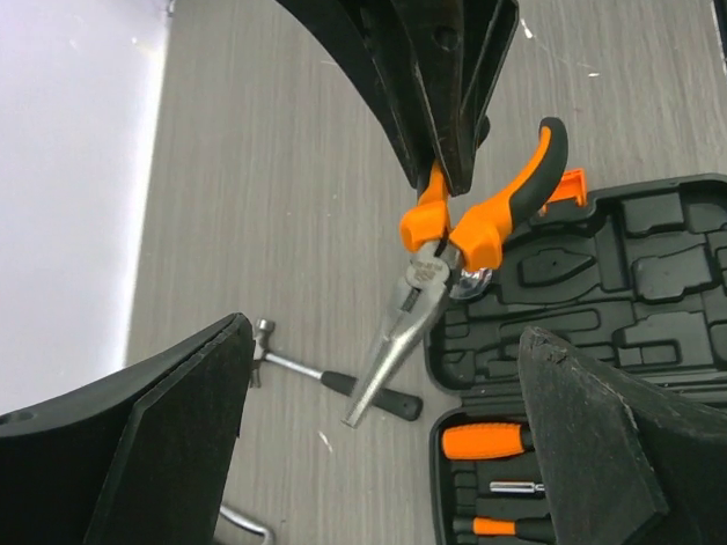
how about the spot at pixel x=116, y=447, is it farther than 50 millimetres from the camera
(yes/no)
yes
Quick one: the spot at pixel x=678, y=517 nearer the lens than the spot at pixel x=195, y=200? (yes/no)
yes
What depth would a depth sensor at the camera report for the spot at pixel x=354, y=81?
~187 millimetres
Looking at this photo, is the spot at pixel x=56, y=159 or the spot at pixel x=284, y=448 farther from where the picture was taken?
the spot at pixel x=56, y=159
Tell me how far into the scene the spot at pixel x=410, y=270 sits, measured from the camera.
~177 millimetres
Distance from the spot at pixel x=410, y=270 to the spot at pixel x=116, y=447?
~116 millimetres
